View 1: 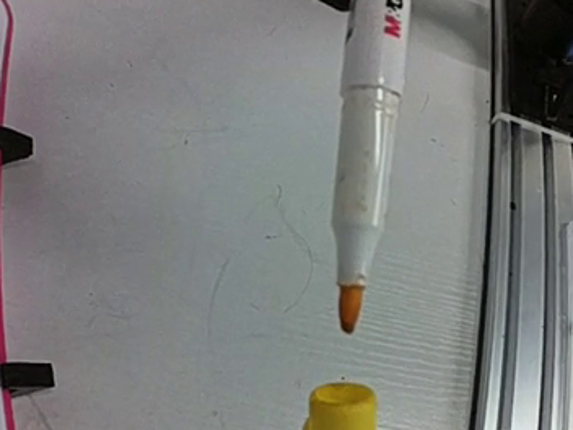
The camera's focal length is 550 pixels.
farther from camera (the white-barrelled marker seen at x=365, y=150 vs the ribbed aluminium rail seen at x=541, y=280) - the ribbed aluminium rail
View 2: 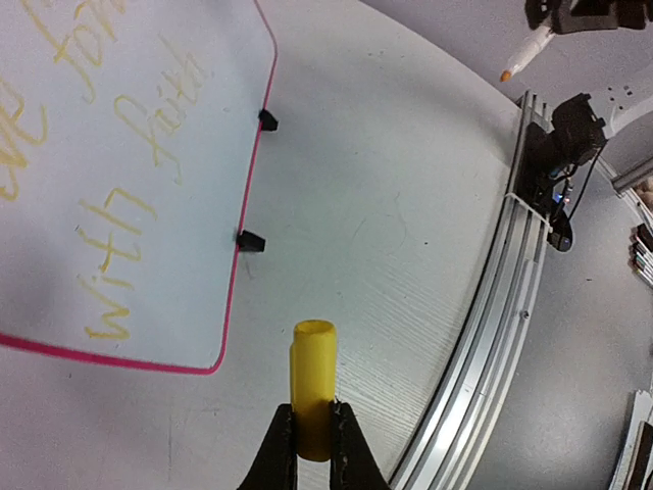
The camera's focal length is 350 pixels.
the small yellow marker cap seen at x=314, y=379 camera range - 8.3cm
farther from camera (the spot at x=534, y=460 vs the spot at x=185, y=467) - the spot at x=534, y=460
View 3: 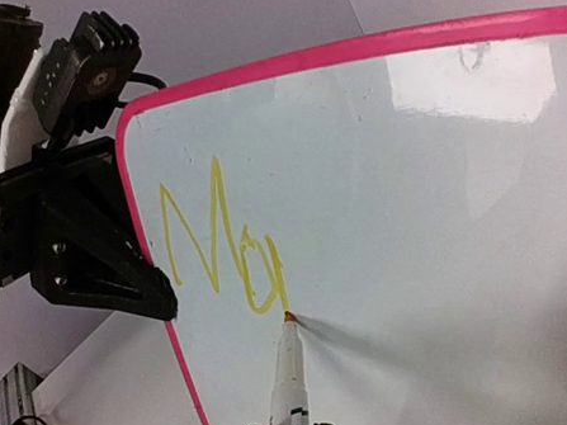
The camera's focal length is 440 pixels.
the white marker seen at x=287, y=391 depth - 10.6cm
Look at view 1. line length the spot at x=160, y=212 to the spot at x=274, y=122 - 10.8cm
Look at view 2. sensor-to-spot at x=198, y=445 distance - 27.4cm
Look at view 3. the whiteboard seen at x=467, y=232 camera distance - 9.7cm
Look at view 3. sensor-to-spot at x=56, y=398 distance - 49.5cm
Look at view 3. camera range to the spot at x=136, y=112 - 16.2cm
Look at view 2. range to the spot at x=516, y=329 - 38.5cm
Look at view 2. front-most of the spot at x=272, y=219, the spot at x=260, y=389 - the spot at x=260, y=389
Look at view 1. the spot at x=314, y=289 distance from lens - 34.1cm
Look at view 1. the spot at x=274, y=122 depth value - 39.8cm
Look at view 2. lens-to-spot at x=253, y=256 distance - 35.4cm
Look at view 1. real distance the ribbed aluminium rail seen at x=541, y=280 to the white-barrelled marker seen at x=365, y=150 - 32.5cm
